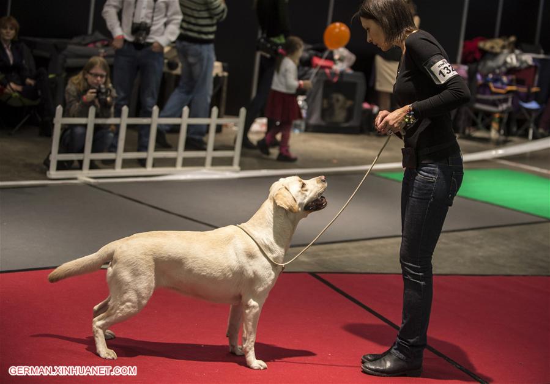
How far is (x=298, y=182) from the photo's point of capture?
3736mm

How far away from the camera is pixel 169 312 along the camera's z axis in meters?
4.36

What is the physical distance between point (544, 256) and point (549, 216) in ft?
5.59

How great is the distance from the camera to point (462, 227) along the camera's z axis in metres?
7.38

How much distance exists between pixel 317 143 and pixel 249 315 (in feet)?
27.1

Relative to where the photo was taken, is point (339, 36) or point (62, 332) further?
point (339, 36)

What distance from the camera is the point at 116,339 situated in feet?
12.6

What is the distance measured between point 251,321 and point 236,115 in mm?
9321

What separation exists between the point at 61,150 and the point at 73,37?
367cm

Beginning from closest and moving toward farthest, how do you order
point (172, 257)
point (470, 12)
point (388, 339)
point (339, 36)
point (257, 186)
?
point (172, 257) → point (388, 339) → point (257, 186) → point (339, 36) → point (470, 12)

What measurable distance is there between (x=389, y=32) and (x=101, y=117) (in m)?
4.79

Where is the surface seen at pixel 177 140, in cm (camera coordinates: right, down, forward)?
(-132, -70, 1055)

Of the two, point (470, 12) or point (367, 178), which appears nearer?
point (367, 178)

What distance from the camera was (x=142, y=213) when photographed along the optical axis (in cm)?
658

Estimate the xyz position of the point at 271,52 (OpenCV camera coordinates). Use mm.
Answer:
(-38, -1749, 9805)

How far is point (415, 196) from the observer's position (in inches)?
145

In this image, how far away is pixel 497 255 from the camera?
21.4 feet

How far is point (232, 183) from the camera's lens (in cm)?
826

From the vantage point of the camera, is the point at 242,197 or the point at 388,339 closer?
the point at 388,339

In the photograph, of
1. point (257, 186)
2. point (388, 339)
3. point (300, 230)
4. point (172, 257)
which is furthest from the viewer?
point (257, 186)

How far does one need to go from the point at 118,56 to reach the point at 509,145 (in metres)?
7.68

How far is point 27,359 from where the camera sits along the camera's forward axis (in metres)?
3.47

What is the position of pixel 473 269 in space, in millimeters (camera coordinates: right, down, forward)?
(1541, 606, 6062)
